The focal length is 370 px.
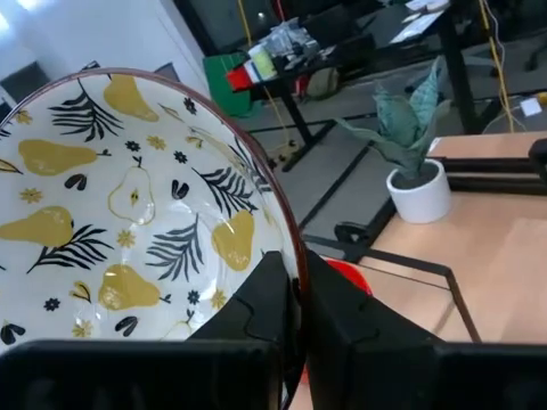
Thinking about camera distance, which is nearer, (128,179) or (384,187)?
(128,179)

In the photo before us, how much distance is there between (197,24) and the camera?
13.636 ft

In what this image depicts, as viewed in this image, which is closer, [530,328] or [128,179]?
[128,179]

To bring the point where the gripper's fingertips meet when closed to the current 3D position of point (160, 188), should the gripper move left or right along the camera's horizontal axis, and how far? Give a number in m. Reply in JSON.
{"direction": "left", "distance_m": 0.048}

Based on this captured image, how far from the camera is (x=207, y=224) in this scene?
0.463 feet

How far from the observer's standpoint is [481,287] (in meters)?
0.517

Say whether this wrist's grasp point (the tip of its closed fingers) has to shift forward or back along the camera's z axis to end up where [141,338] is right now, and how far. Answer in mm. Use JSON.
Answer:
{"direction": "forward", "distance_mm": 34}

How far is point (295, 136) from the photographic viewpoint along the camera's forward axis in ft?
12.258

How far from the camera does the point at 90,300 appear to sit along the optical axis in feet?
0.481

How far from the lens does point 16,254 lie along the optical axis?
0.449 feet

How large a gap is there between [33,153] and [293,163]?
3208 mm

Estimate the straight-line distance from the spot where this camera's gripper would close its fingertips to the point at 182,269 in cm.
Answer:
5.2

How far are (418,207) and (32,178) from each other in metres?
0.612

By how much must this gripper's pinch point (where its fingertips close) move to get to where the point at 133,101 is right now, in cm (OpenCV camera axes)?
(-5.0, -5.5, 1.3)

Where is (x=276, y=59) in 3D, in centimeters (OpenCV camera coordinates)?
(1.6, -106.9, 272.8)

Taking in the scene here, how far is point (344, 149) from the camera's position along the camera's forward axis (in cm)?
305.2

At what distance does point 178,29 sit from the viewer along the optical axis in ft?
13.537

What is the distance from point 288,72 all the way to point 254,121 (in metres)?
2.172

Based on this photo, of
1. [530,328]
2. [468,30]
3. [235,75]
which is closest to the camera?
[530,328]

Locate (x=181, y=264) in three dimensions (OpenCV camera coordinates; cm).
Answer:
(-3.7, 2.4, 14.5)

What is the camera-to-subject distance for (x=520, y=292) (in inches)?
19.14

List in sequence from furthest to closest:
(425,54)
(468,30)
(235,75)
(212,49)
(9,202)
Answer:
(212,49) > (425,54) > (235,75) > (468,30) > (9,202)

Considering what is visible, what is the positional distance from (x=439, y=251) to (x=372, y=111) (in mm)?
3030

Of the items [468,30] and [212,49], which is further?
[212,49]

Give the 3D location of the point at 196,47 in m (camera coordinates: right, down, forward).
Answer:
(-0.904, -1.845, 4.268)

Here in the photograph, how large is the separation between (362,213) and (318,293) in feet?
7.364

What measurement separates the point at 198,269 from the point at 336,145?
10.361 feet
